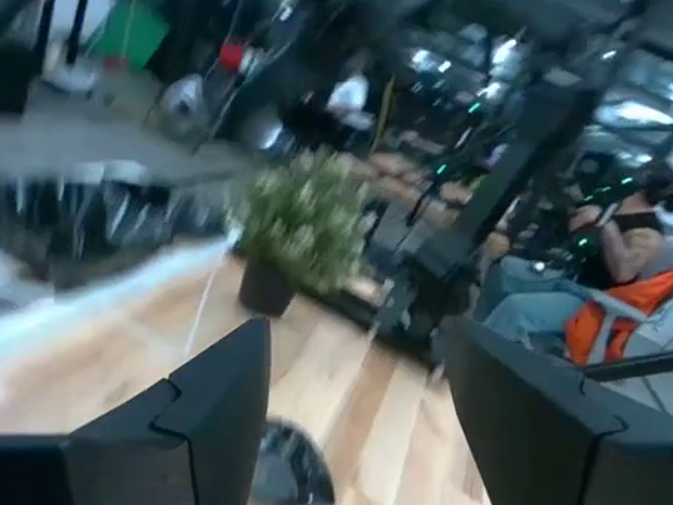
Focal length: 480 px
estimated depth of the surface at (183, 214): 0.382 m.
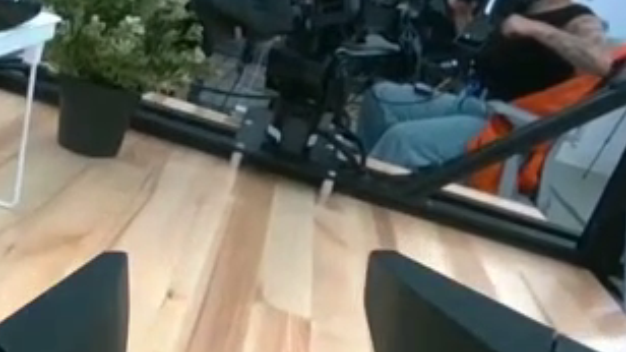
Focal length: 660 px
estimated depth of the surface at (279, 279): 0.533 m.
